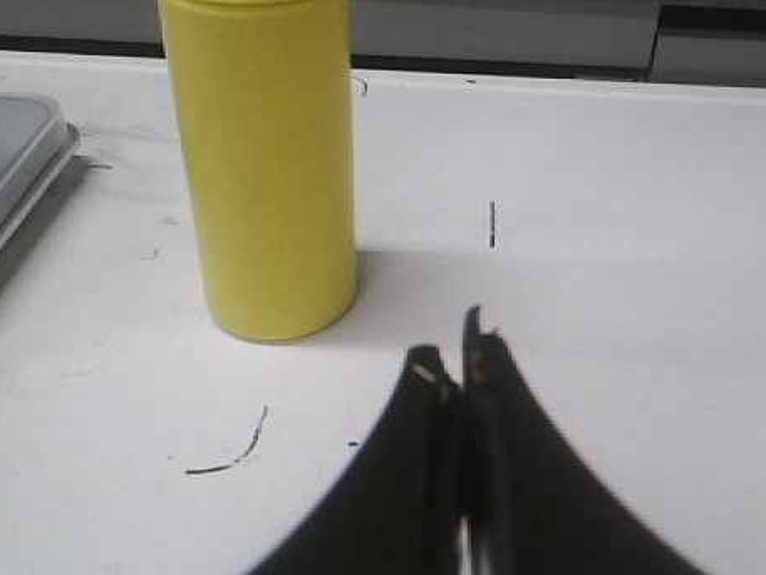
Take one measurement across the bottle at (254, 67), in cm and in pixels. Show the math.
Physical span ≈ 5.9 cm
Endpoints: (172, 75), (349, 60)
Apparent span = √((349 - 172)² + (75 - 60)²) = 178 px
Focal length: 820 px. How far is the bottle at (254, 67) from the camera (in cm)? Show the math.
Distance from the camera = focal length · physical span / apparent span = 820 · 5.9 / 178 = 27.2 cm
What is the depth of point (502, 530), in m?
0.07
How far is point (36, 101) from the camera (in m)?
0.41
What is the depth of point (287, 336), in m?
0.33
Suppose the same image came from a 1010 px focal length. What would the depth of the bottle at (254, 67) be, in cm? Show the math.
Distance from the camera = focal length · physical span / apparent span = 1010 · 5.9 / 178 = 33.5 cm
